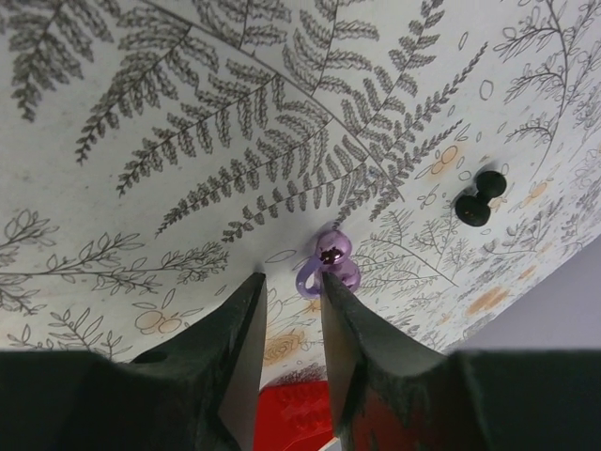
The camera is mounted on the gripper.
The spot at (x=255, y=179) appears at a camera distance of 11 cm.
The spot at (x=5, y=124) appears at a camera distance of 7 cm.
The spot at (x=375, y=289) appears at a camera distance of 22 cm.
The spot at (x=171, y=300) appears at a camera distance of 13 cm.
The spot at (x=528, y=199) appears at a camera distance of 24 cm.
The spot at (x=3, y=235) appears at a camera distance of 9 cm.
